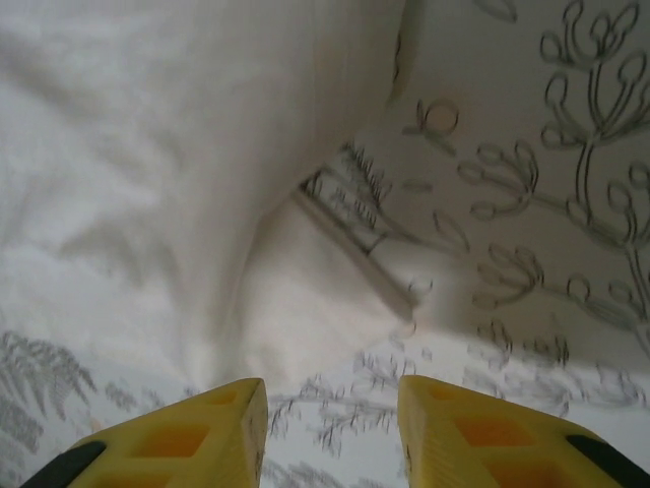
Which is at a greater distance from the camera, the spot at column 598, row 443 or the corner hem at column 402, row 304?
corner hem at column 402, row 304
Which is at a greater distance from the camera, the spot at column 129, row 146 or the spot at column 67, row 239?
spot at column 67, row 239
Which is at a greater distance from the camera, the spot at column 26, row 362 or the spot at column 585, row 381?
spot at column 26, row 362
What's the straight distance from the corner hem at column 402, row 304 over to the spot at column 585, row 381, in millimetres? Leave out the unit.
46
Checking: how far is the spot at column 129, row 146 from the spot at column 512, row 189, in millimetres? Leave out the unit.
111
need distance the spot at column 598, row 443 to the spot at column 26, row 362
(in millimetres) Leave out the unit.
281
